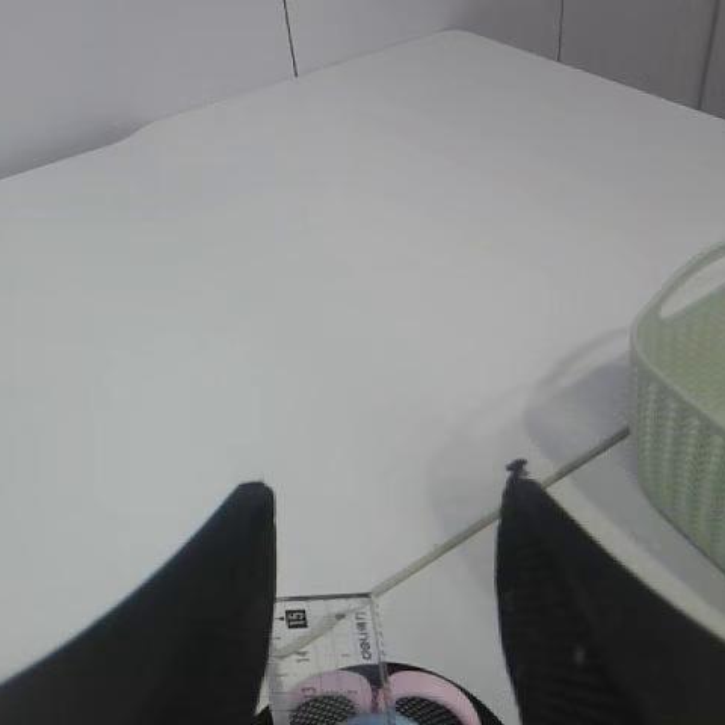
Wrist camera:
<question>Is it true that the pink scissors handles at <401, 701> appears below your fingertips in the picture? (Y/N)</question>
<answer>Y</answer>
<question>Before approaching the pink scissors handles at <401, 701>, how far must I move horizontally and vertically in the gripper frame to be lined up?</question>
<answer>right: 0.2in / down: 3.2in</answer>
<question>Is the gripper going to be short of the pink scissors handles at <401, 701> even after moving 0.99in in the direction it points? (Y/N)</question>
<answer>Y</answer>
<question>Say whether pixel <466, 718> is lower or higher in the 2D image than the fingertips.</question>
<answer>lower</answer>
